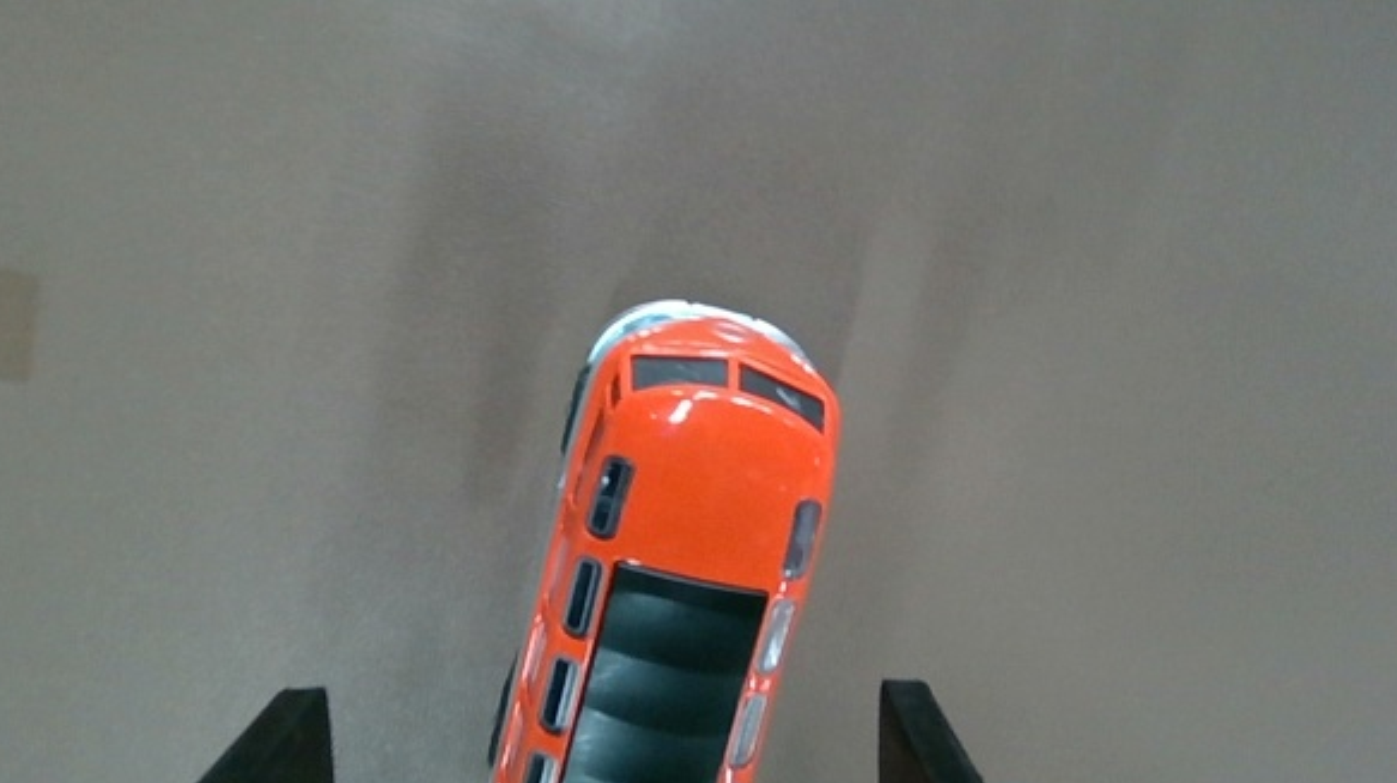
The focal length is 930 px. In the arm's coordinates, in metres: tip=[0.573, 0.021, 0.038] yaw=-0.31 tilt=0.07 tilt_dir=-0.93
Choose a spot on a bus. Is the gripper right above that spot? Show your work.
Bus: at (674, 630)
Going straight down, the gripper lands at: (610, 703)
Gap right in the picture ~ 0.012 m
Gap up in the picture ~ 0.015 m
Picture right, in the arm's axes = (cos(yaw), sin(yaw)) = (cos(-0.31), sin(-0.31)) = (0.952, -0.305)
Picture up, in the arm's axes = (-sin(yaw), cos(yaw)) = (0.305, 0.952)
Move = gap right * picture right + gap up * picture up = 0.012 * (0.952, -0.305) + 0.015 * (0.305, 0.952) = (0.016, 0.011) m
Target = tip + move = (0.573, 0.021) + (0.016, 0.011) = (0.589, 0.032) m
Length of the move = sqrt(0.016**2 + 0.011**2) = 0.019 m
Lined up (within 0.02 m)? 0.019 < 0.02, so yes
